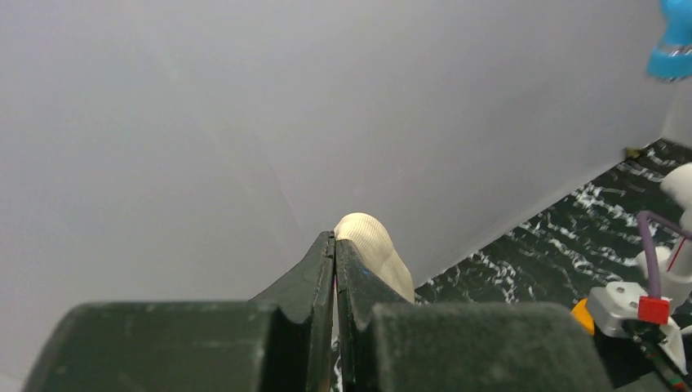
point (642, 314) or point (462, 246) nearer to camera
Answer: Point (642, 314)
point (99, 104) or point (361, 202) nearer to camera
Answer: Point (99, 104)
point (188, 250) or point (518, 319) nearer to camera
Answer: Point (518, 319)
